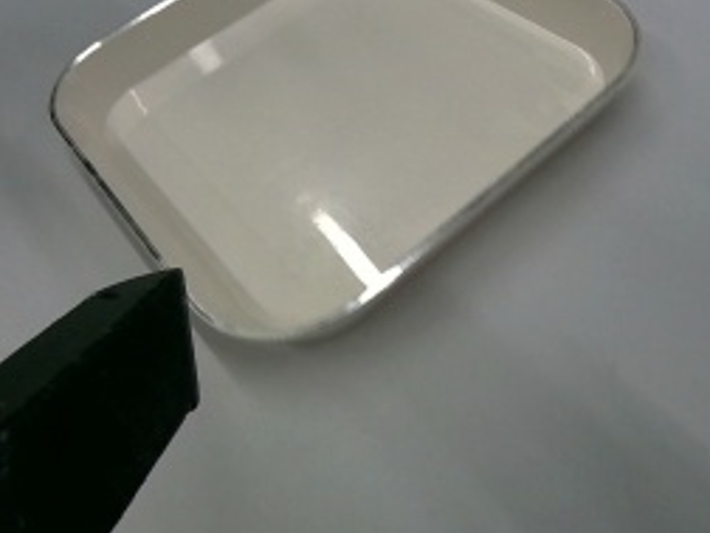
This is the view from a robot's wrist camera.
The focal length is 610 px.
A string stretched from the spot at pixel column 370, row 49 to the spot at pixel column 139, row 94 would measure 8.6 cm.
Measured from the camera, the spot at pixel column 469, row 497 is 13.0 cm away.
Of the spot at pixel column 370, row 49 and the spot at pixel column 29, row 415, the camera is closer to the spot at pixel column 29, row 415.
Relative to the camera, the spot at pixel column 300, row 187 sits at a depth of 18.6 cm.
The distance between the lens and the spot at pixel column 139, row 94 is 23.0 cm.
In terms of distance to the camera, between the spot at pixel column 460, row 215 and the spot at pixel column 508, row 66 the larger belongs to the spot at pixel column 508, row 66.
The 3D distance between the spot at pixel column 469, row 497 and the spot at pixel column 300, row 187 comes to 10.1 cm.
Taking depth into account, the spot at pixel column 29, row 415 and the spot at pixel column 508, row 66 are 17.2 cm apart.
